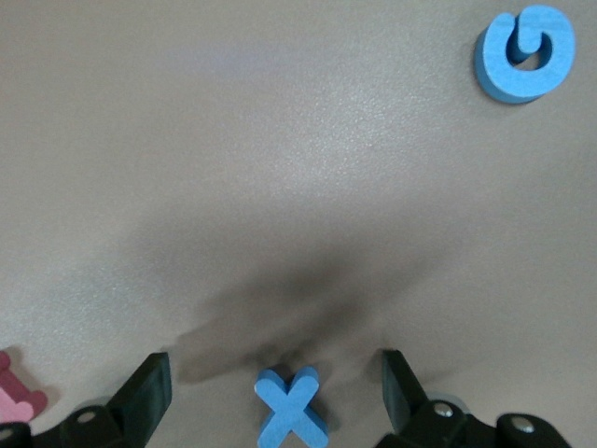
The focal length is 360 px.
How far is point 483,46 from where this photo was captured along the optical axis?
0.13 m

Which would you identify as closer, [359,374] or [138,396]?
[138,396]

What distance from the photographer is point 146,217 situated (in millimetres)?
146

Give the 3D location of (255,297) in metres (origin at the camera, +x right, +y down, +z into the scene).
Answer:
(-0.018, 0.029, 0.147)

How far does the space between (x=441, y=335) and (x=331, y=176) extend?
7.8 centimetres

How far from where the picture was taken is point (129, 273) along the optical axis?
14.8cm

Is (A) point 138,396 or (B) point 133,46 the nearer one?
(A) point 138,396

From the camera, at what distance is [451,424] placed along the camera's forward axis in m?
0.10

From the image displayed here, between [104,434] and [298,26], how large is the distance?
14.8cm

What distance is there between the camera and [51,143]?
0.14 meters

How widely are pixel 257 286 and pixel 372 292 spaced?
46 mm

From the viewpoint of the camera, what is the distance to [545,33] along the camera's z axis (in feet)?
0.41

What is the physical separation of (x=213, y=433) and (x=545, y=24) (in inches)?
8.00

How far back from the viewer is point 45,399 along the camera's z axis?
154mm

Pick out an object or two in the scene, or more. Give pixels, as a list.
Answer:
- pink letter [14, 399]

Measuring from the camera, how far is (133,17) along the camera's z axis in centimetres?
13.9

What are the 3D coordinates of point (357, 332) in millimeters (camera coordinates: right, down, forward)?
(23, 43, 146)
